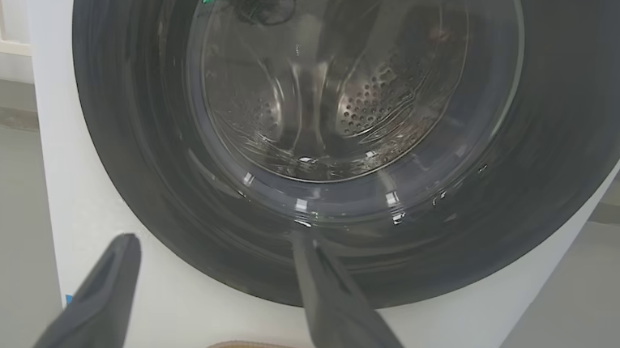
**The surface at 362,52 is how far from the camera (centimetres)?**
around 41.5 centimetres

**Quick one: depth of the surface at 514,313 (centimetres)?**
around 54.2 centimetres

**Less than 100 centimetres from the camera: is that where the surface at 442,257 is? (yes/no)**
yes

